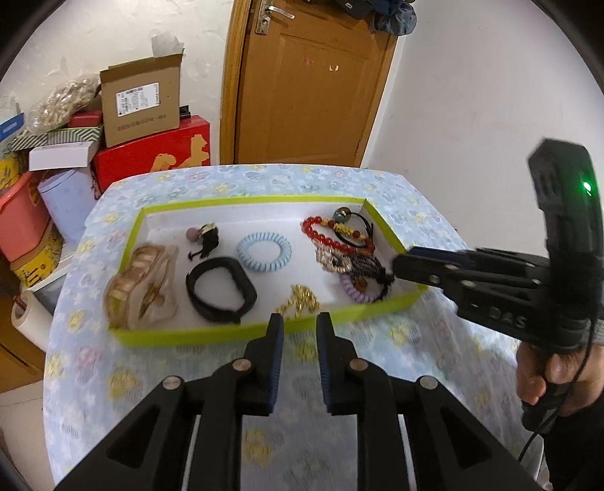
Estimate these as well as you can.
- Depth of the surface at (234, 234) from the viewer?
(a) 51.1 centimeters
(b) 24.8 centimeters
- (b) 24.8 centimeters
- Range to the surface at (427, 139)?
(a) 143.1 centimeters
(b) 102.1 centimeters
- (b) 102.1 centimeters
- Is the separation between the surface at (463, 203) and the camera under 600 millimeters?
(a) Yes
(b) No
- (b) No
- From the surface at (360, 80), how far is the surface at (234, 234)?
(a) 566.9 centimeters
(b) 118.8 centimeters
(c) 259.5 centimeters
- (b) 118.8 centimeters
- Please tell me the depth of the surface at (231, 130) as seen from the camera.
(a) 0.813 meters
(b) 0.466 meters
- (a) 0.813 meters
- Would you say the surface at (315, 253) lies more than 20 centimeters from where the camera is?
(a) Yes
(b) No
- (a) Yes
